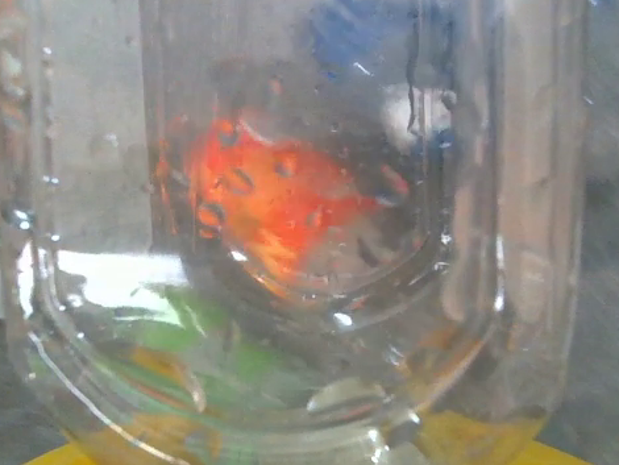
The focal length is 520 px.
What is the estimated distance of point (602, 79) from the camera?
0.778 feet

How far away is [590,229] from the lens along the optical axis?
0.720 feet

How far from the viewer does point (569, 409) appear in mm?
201

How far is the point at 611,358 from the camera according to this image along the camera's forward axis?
0.661 feet

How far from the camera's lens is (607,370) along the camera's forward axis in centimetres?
20.1

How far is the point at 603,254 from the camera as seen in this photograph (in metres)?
0.21
